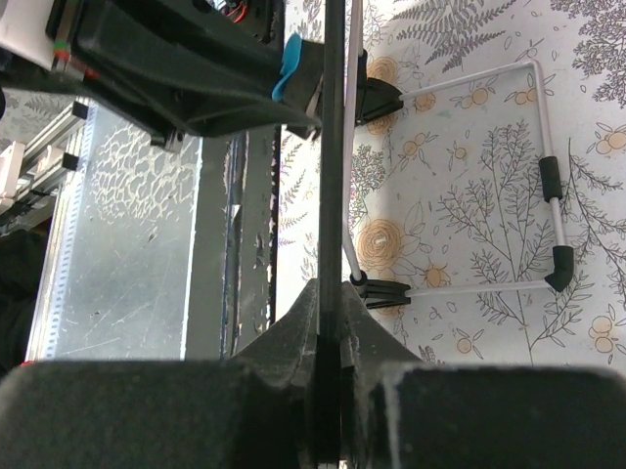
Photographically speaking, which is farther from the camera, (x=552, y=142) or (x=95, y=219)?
(x=95, y=219)

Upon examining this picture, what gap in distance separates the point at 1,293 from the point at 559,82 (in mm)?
1168

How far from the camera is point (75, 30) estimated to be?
0.18m

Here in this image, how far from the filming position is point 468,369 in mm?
33

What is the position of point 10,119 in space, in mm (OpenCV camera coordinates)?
(-1328, -505, 1913)

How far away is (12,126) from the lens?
6.278 ft

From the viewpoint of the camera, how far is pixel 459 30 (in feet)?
1.06

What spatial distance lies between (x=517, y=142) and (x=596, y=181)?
0.180 feet

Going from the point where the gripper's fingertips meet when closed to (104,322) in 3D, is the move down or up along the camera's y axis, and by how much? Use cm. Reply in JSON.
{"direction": "down", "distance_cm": 9.9}

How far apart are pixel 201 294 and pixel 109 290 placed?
8.46 inches

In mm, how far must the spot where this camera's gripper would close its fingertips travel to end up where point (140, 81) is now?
139

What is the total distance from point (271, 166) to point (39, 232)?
2.692 ft

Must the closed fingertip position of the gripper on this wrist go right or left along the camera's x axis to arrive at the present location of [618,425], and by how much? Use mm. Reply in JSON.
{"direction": "right", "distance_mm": 17}

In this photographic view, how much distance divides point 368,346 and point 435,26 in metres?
0.33

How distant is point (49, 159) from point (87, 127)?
0.394ft

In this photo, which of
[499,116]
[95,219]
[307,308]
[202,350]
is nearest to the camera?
[307,308]

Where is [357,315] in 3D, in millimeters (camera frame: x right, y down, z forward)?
(11, 21, 108)

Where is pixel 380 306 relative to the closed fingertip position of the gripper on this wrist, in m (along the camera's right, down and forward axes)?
(0.044, 0.033, 0.155)

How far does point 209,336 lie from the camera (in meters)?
0.42

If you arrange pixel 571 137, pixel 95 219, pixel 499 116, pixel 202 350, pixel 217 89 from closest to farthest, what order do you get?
pixel 217 89, pixel 571 137, pixel 499 116, pixel 202 350, pixel 95 219

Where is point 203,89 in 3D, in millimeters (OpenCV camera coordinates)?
(-53, -71, 212)

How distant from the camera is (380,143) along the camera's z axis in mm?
346

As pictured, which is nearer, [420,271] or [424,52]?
[420,271]

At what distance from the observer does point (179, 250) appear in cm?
49.3

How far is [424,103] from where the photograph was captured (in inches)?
12.92

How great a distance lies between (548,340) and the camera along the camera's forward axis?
0.769ft

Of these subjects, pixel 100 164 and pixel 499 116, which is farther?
pixel 100 164
